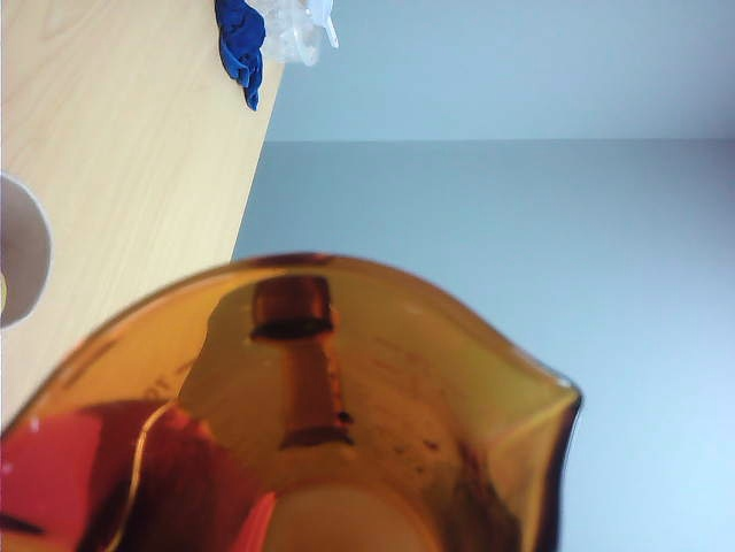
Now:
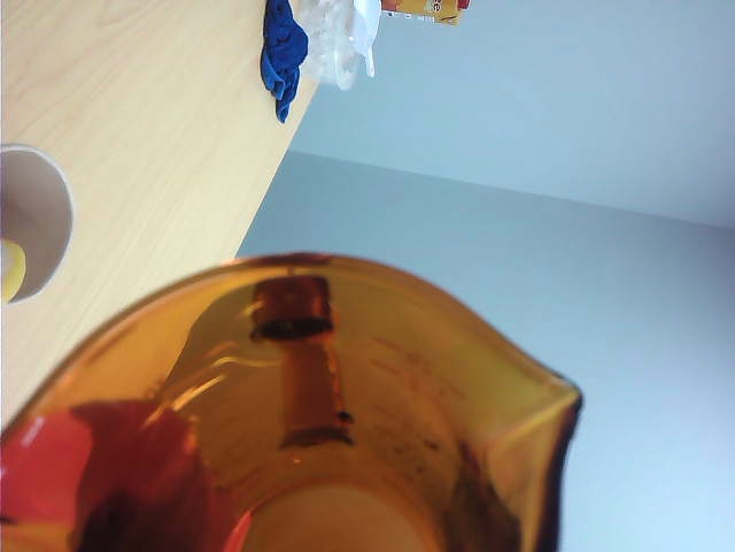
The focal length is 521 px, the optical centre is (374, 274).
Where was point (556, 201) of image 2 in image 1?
[543, 145]
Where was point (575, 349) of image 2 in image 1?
[585, 288]
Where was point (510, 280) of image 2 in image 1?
[510, 231]
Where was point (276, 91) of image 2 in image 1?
[241, 79]
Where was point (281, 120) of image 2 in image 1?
[253, 108]
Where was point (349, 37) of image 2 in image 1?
[305, 10]
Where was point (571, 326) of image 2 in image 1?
[577, 266]
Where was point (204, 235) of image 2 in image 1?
[196, 236]
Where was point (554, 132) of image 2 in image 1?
[530, 75]
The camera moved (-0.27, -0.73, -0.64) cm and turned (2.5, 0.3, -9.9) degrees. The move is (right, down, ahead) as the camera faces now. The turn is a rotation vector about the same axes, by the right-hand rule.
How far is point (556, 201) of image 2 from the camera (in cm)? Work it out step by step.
In image 1: (543, 145)
Lens distortion: small
Corrected for the turn = (543, 145) rotated by (-2.5, -0.3, 9.9) degrees = (556, 199)
Disparity in y = 199 - 201 = -2 px, too small to triangulate
Depth by eye ≈ 223.0 cm
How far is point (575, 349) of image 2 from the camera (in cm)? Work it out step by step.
In image 1: (585, 288)
Lens distortion: small
Corrected for the turn = (585, 288) rotated by (-2.5, -0.3, 9.9) degrees = (575, 347)
Disparity in y = 347 - 349 = -2 px, too small to triangulate
Depth by eye ≈ 181.0 cm
